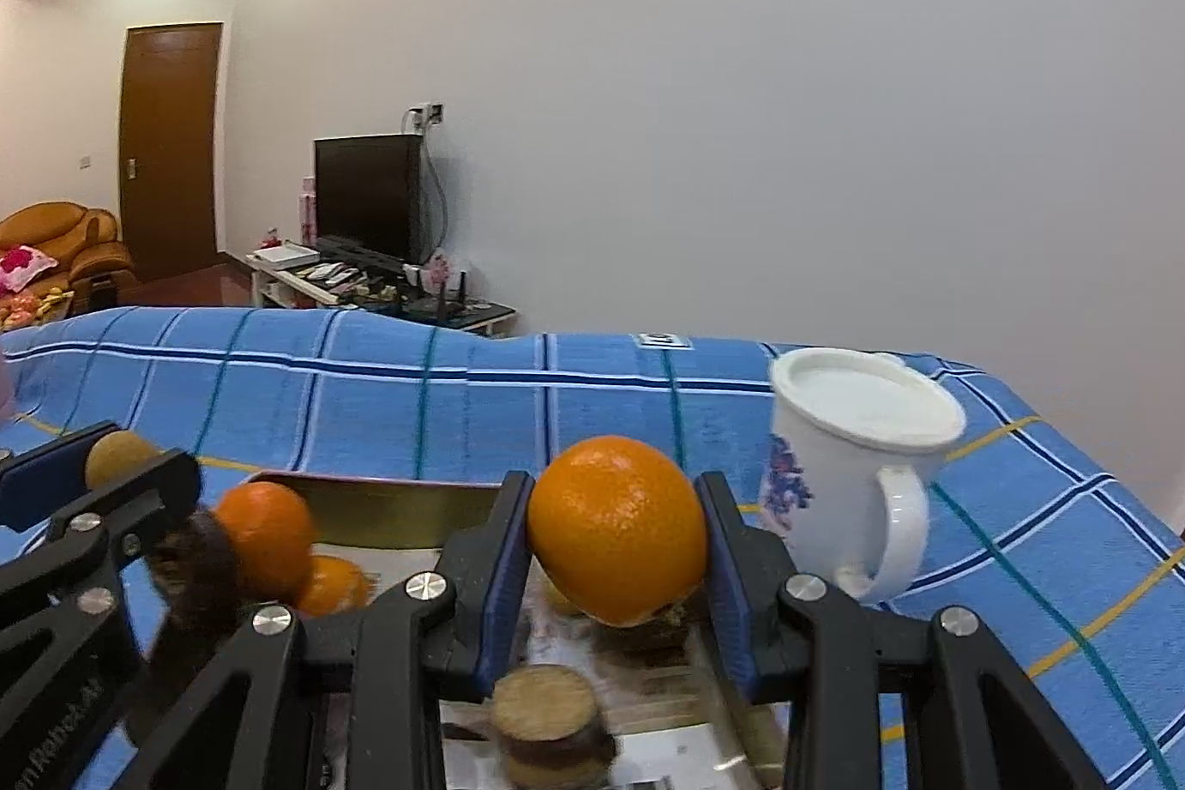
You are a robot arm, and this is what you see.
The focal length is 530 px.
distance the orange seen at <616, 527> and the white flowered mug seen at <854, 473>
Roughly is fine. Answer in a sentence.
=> The actual distance between the orange seen at <616, 527> and the white flowered mug seen at <854, 473> is close to 0.15 meters.
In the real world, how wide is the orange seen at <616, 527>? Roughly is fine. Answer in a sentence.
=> The width across the orange seen at <616, 527> works out to 0.03 meters.
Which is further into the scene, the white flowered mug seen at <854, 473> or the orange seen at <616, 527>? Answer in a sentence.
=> Of the pair the white flowered mug seen at <854, 473> and the orange seen at <616, 527>, the one farther out is the white flowered mug.
